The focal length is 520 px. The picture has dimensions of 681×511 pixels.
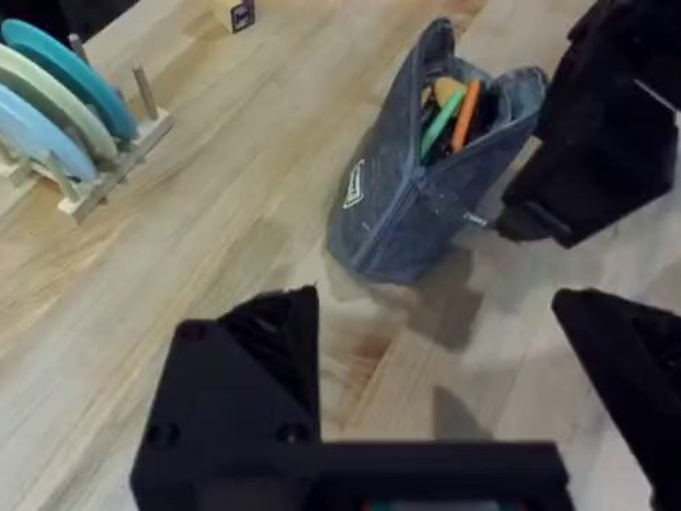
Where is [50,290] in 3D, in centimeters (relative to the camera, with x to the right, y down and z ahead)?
(-21.8, 2.6, 38.0)

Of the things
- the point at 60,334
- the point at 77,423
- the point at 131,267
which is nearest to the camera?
the point at 77,423

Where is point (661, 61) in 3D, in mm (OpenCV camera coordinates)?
(118, -71, 195)

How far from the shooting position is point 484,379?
37.8cm

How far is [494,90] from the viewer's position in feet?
1.537

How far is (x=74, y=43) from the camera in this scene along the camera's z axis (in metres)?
0.409

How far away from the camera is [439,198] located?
0.353 metres

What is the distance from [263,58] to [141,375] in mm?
333

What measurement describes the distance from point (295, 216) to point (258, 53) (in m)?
0.201

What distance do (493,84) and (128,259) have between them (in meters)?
0.350

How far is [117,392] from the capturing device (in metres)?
0.349

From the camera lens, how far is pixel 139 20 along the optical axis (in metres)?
0.533

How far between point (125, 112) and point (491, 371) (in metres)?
0.333

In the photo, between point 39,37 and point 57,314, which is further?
point 57,314

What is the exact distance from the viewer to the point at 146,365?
1.179ft

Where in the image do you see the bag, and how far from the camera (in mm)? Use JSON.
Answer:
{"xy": [432, 171], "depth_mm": 355}

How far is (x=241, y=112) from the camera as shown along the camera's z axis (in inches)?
19.03
